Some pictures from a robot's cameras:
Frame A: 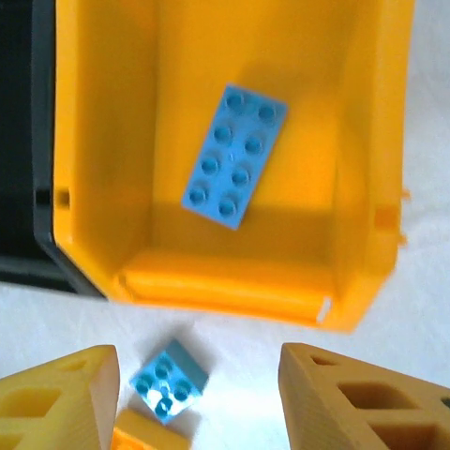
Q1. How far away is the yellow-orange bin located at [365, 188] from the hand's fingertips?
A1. approximately 7.8 centimeters

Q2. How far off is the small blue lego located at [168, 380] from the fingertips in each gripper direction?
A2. left by 1.5 centimeters / down by 9.4 centimeters / forward by 7.7 centimeters

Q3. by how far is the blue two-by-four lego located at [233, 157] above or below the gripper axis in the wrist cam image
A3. up by 2.4 centimeters

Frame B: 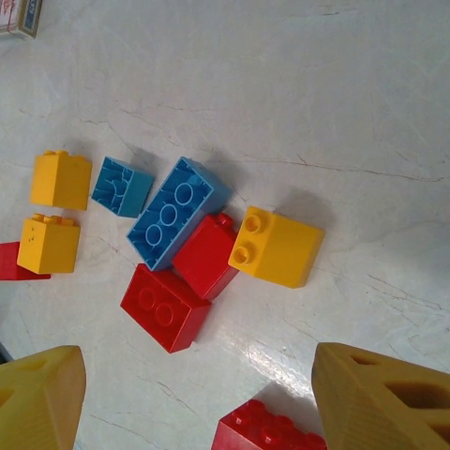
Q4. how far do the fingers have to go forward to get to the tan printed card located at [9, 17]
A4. approximately 34.3 centimeters

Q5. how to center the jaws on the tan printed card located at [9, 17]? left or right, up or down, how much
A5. left by 18.2 centimeters / up by 9.9 centimeters

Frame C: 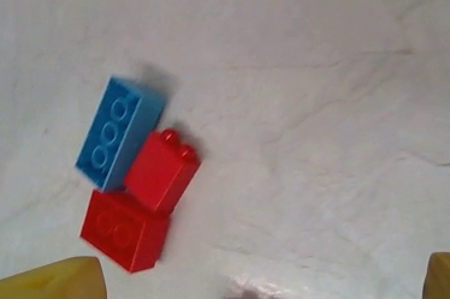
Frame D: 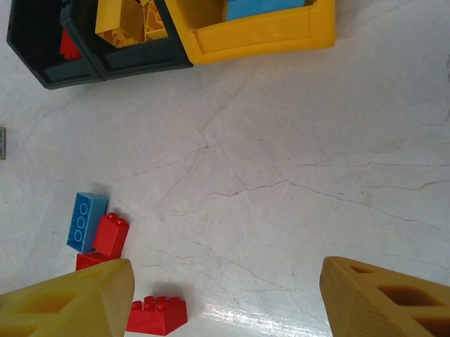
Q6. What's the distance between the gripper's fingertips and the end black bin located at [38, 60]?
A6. approximately 39.2 centimeters

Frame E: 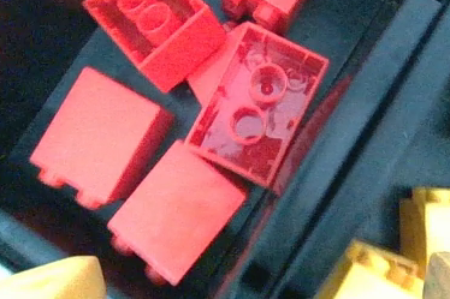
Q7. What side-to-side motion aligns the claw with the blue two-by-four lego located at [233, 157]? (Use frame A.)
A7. right by 1.8 centimeters

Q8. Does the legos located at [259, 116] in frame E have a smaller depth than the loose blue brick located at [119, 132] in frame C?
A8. yes

